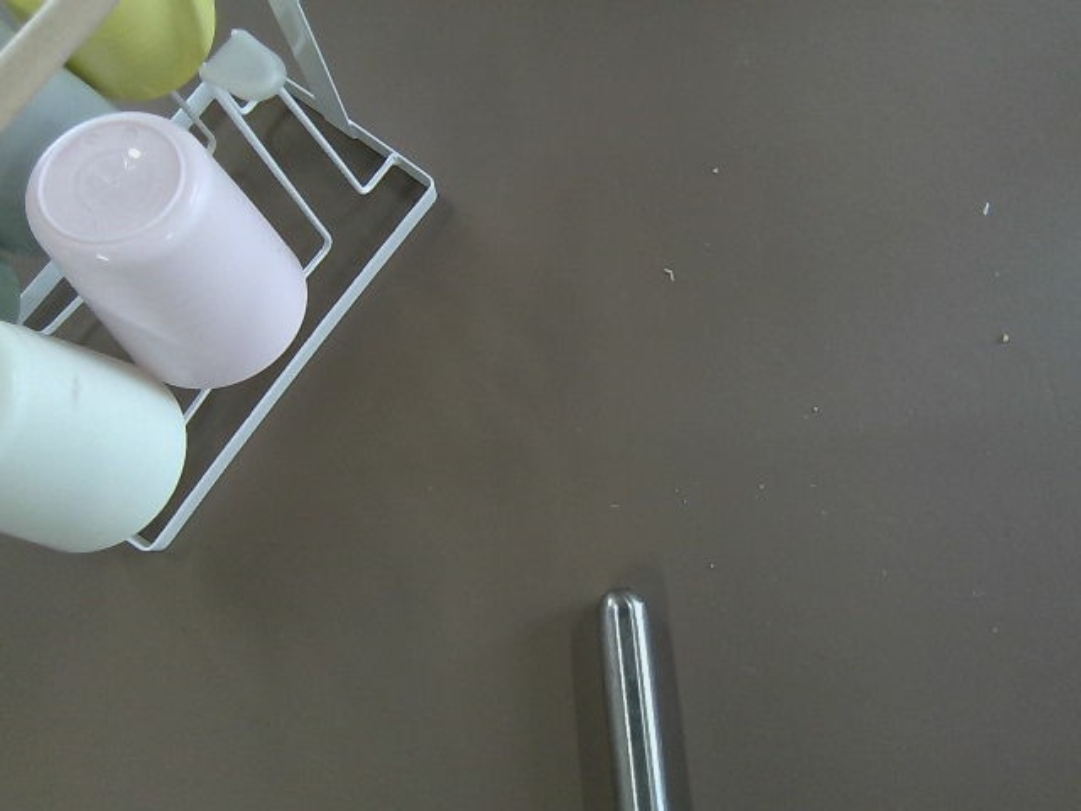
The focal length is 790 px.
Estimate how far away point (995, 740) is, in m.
0.378
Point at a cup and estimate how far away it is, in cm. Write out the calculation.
Location: (159, 240)
Edge pixels: (93, 309), (238, 190)
Apparent span = √((238 - 93)² + (309 - 190)²) = 188 px
Actual span ≈ 6.1 cm
Distance = focal length × actual span / apparent span = 790 × 6.1 / 188 = 25.6 cm
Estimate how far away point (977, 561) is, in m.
0.391
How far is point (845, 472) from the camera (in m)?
0.397
